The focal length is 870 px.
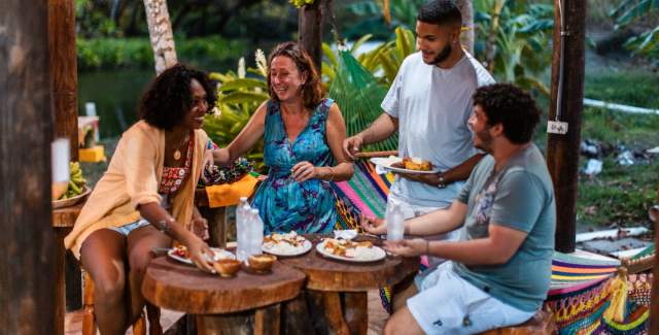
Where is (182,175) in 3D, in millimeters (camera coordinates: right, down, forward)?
(-625, 35, 3699)

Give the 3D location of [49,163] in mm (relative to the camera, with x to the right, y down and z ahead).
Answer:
(-879, -13, 2730)

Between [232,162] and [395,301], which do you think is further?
[232,162]

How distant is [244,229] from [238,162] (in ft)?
4.95

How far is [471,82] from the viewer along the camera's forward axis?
3.75 meters

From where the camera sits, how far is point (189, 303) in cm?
291

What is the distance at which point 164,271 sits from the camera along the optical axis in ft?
10.1

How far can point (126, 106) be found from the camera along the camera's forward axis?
1831 cm

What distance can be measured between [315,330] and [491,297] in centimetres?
73

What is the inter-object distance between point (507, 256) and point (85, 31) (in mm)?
19149

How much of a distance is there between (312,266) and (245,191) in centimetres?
148

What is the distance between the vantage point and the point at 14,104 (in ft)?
8.56

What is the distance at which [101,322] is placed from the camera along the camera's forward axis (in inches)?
137

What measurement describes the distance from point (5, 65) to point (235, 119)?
436 cm

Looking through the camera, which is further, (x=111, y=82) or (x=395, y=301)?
(x=111, y=82)

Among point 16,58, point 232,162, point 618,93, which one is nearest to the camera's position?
point 16,58

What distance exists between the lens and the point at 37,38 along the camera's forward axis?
264 cm

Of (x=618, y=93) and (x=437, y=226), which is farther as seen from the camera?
(x=618, y=93)

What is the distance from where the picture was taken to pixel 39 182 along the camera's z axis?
2.69 metres

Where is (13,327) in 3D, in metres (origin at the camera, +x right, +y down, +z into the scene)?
(-0.99, 0.50, 2.72)

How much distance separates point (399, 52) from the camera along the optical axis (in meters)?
7.14

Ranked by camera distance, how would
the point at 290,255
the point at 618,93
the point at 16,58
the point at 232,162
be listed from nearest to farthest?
the point at 16,58
the point at 290,255
the point at 232,162
the point at 618,93

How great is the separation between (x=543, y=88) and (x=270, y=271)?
9.47m
